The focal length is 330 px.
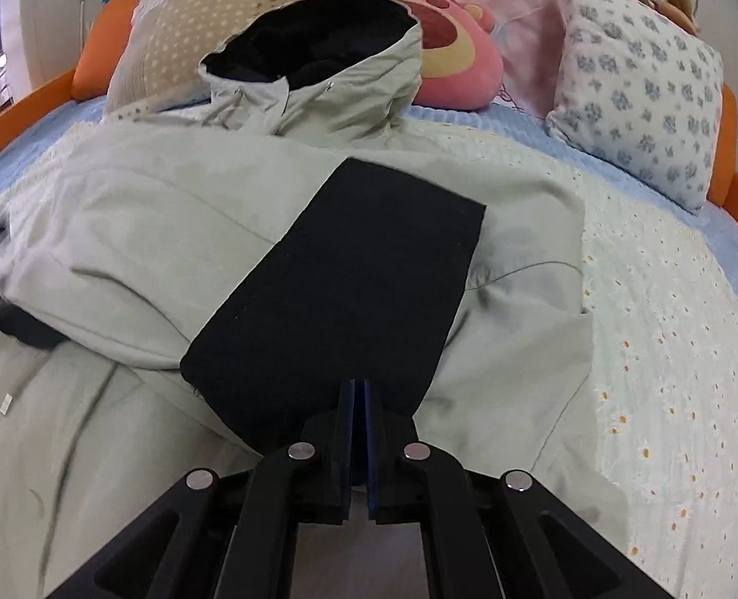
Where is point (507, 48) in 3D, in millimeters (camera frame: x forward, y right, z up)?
(472, 283, 506)

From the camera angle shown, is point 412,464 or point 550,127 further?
point 550,127

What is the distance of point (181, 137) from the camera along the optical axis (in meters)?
0.198

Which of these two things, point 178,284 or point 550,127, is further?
point 550,127

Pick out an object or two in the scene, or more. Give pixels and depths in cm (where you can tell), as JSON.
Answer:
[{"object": "daisy-print sheet", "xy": [680, 376]}, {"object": "pale grey-green hooded jacket", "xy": [159, 227], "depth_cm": 14.0}, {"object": "black sleeve panel", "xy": [356, 290], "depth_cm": 13.0}]

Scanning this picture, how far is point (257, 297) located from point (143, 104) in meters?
0.557

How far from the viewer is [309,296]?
0.124 metres

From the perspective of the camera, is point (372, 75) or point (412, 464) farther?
point (372, 75)

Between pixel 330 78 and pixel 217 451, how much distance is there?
291mm

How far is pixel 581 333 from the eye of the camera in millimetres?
127

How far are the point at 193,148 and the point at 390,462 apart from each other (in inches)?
8.89

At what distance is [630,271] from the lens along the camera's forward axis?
21.0cm

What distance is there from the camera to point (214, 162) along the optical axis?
0.179 meters

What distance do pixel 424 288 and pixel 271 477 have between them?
0.098 metres

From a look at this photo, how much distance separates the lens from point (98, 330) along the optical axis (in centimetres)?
10.8

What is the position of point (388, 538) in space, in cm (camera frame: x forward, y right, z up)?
(8.8, 0.7, -7.9)

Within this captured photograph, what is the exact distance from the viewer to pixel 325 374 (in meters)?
0.109

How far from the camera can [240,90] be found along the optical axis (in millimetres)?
251
